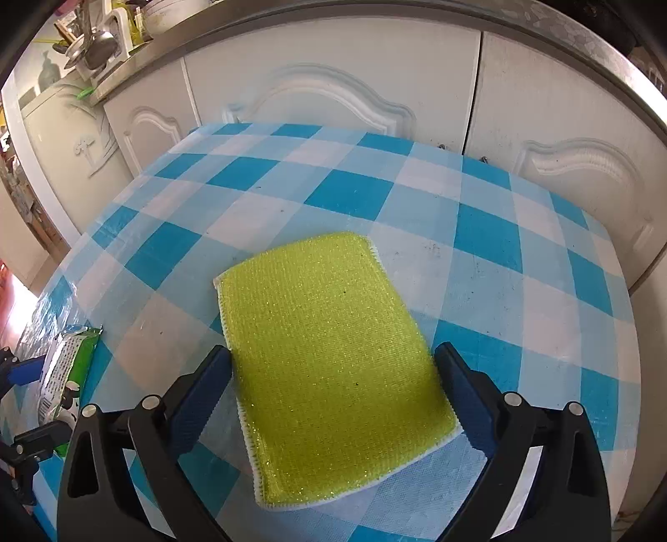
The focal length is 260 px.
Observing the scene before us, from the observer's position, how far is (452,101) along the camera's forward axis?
0.207m

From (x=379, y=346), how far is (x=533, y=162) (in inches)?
11.20

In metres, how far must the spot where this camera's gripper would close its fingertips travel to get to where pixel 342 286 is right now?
0.032

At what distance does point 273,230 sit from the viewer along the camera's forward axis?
172 mm

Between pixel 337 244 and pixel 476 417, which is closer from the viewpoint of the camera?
pixel 476 417

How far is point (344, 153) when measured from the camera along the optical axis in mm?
236

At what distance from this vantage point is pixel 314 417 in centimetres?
9.3

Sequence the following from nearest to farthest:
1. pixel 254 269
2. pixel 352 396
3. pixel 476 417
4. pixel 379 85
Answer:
pixel 476 417
pixel 352 396
pixel 254 269
pixel 379 85

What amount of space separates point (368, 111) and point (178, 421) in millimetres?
321

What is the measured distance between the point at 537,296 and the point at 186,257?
0.244 meters

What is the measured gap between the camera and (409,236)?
16.5 cm

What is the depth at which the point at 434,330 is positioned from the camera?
0.412 feet

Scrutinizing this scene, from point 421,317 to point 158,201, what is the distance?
26.0cm

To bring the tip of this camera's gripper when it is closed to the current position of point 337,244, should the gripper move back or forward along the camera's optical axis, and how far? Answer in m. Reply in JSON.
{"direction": "forward", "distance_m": 0.020}

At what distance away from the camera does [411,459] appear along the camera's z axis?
0.268ft

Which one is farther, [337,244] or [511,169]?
[511,169]

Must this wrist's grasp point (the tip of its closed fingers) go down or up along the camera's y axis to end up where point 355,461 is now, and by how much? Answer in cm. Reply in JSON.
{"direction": "down", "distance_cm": 3.5}

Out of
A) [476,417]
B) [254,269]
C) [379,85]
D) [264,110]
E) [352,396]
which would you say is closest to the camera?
[476,417]

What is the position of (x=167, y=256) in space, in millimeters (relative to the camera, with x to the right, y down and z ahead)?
(-126, -15, 163)

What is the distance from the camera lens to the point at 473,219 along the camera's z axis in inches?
6.89

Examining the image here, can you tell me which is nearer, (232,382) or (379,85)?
(232,382)

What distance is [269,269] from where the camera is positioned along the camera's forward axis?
13.9 cm

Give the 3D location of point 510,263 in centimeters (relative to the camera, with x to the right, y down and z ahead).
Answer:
(12.3, -0.9, 15.0)

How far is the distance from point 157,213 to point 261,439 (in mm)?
218

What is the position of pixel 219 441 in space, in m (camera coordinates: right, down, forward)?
(-0.054, 0.078, 0.093)

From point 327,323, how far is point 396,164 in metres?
0.176

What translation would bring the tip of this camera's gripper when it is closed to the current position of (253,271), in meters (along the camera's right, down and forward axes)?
(-0.047, -0.039, 0.010)
